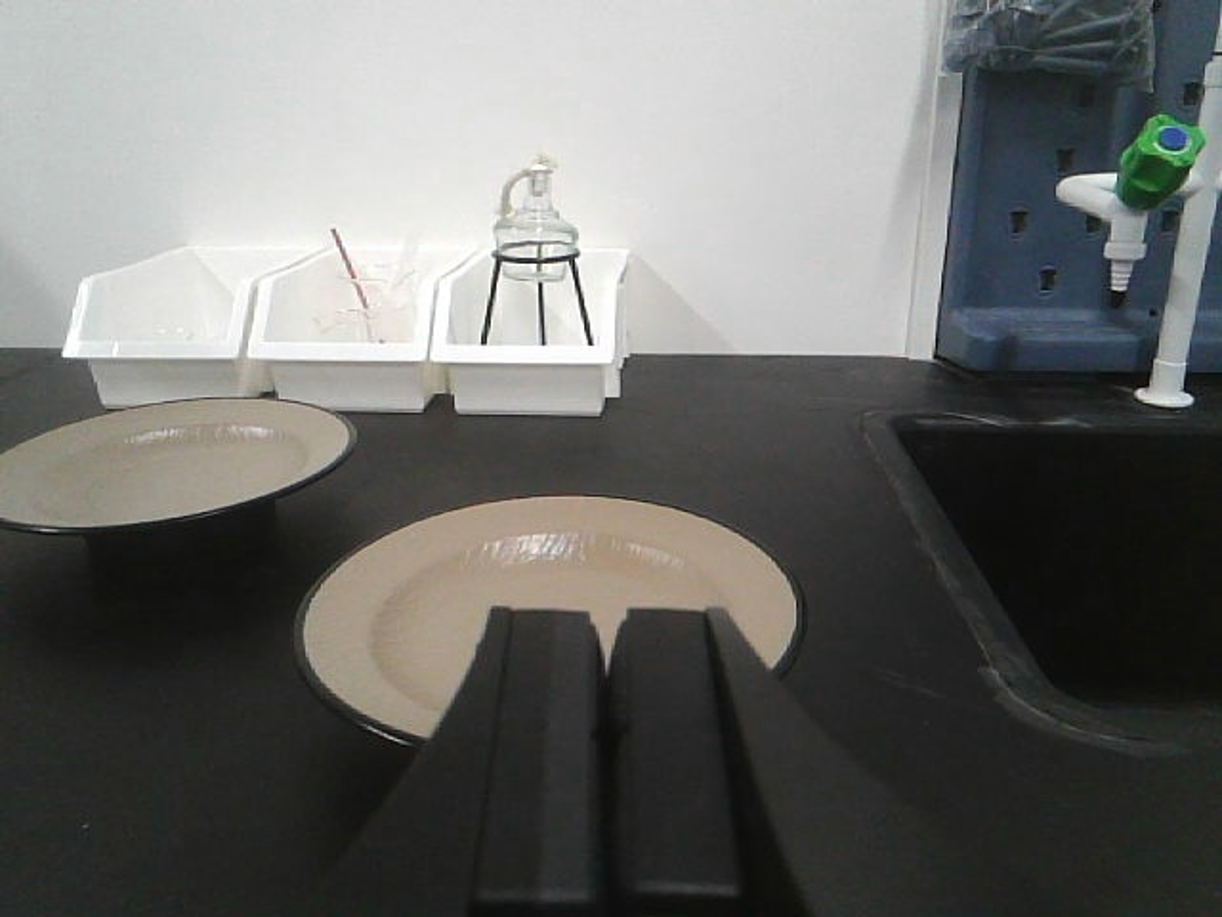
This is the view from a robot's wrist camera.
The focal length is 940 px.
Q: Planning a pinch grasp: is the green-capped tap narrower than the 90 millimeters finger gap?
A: yes
